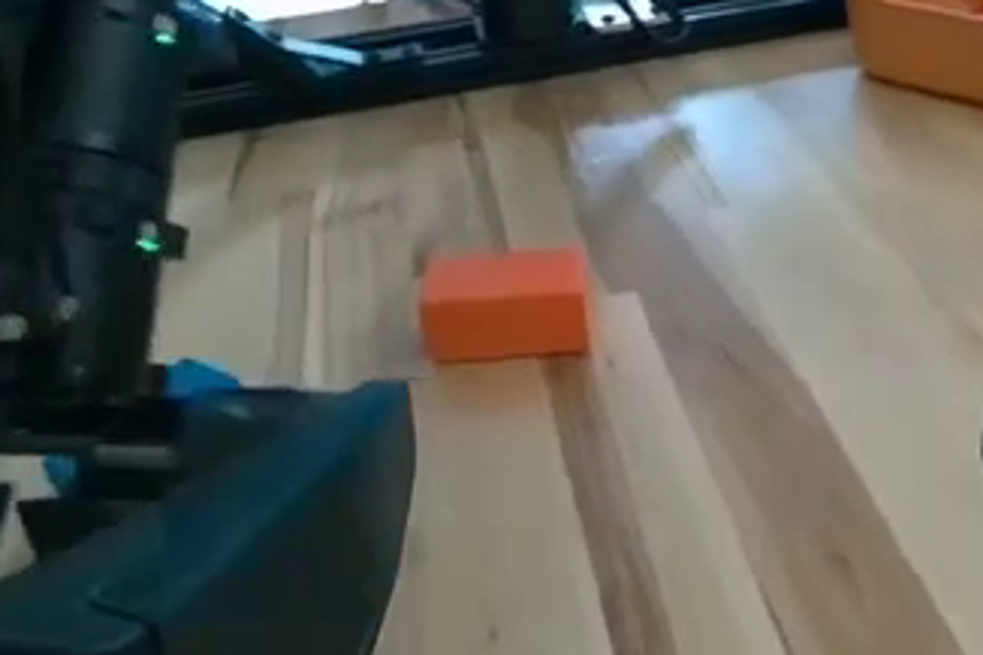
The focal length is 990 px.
How far is the orange block at (502, 303) laterally from where the fingertips are? -> Left by 2.1 inches
How much farther forward along the tool axis is the orange block at (502, 303) than the fingertips? -> 9.0 inches
